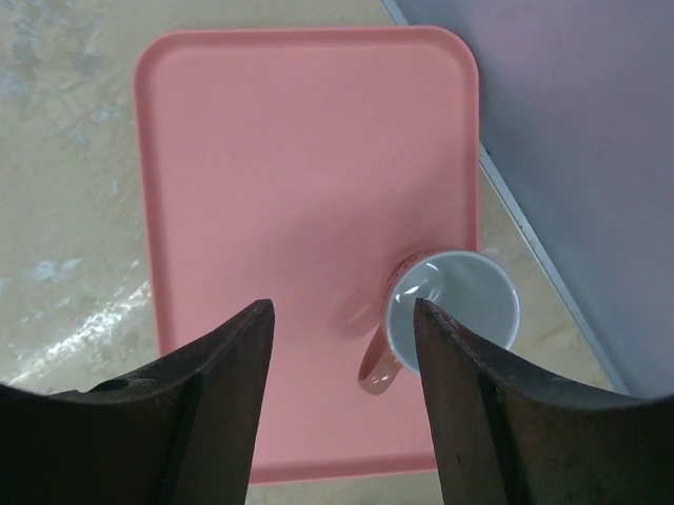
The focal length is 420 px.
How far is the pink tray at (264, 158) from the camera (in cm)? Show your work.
Physical span: about 31.0 cm
Opposite edges: (305, 29), (313, 478)
Span in pixels = sqrt((313 - 305)^2 + (478 - 29)^2) = 449 px
Distance = focal length * physical span / span in pixels = 420 * 31.0 / 449 = 29.0 cm
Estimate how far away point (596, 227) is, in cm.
25.4
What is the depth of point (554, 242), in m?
0.293
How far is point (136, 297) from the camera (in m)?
0.283
